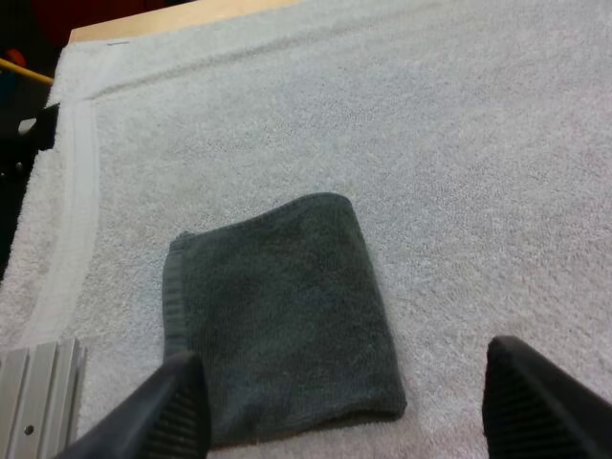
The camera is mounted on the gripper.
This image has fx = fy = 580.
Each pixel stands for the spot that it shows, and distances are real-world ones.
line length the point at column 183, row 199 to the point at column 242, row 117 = 0.090 m
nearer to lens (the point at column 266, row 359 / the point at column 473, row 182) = The point at column 266, row 359
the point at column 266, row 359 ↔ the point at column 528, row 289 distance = 0.148 m
